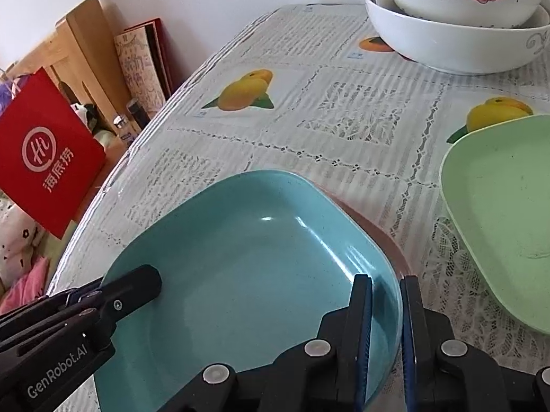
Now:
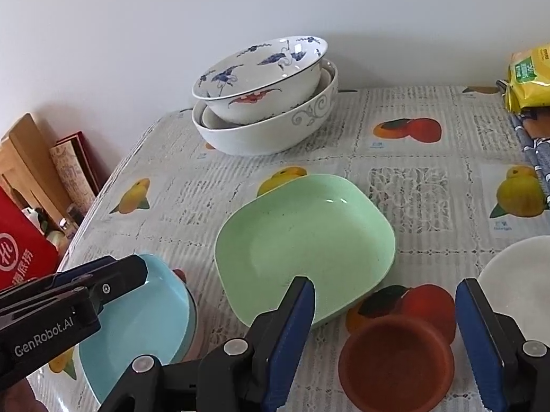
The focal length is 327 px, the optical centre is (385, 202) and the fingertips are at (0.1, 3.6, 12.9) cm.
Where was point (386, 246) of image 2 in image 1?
out of view
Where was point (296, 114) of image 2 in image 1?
[533, 36]
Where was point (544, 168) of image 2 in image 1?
out of view
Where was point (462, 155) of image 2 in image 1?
out of view
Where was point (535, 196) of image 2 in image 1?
out of view
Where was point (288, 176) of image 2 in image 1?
[512, 109]
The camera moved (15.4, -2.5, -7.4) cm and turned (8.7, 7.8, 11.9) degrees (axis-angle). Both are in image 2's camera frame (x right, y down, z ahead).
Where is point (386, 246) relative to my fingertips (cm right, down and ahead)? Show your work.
In image 1: out of view, so can't triangulate
Depth ≈ 26.1 cm
Right of the camera = (x - centre x) × depth / focal length = (386 - 385) × 26.1 / 327 = 0.1 cm
Down from the camera = (y - centre y) × depth / focal length = (246 - 202) × 26.1 / 327 = 3.5 cm
Offset = (right, down, depth) - fingertips = (0.1, 3.5, 26.1) - (0.1, 3.6, 12.9) = (0.0, -0.1, 13.2) cm
Between the fingers? no
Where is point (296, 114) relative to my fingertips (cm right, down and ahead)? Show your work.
In image 1: (533, 36)
Lens distortion: too large to triangulate
Depth ≈ 32.5 cm
Right of the camera ≈ -9.3 cm
Down from the camera ≈ -9.2 cm
Offset = (right, down, depth) - fingertips = (-9.3, -9.2, 32.5) - (0.1, 3.6, 12.9) = (-9.4, -12.8, 19.6) cm
Between the fingers? no
